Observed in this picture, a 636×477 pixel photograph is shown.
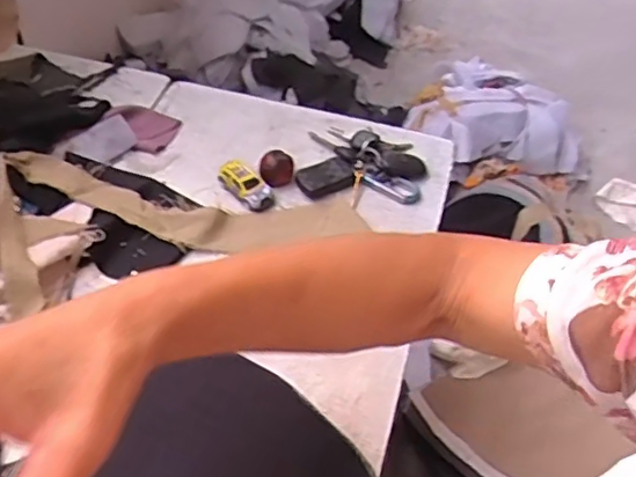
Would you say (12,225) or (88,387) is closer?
(88,387)

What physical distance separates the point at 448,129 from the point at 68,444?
3.541 ft

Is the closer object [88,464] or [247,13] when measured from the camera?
[88,464]

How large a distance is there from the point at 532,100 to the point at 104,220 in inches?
35.90

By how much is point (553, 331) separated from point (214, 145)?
1.586ft

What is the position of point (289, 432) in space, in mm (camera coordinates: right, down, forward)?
(-17, 114, 389)

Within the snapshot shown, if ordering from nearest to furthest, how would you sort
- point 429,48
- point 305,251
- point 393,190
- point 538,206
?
point 305,251 → point 393,190 → point 538,206 → point 429,48

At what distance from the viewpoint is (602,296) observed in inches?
11.59

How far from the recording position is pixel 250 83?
131.9 cm

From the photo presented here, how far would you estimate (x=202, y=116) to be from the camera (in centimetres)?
74.1

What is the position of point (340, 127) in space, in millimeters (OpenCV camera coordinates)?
(24, -121, 722)

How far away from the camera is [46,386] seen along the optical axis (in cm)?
22.0

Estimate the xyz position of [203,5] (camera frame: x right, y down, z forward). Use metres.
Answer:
(-0.235, -0.479, 1.353)

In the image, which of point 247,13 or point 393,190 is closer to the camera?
point 393,190

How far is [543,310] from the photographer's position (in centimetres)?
31.3

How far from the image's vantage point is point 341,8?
58.62 inches

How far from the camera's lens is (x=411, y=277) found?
14.05 inches

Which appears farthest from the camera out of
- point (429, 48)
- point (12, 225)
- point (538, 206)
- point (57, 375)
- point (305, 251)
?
point (429, 48)

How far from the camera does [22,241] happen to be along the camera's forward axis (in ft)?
1.87

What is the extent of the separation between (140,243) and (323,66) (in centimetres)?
75.7

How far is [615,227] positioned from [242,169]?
2.707 ft

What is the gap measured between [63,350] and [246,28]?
46.07 inches

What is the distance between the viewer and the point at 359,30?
1499 millimetres
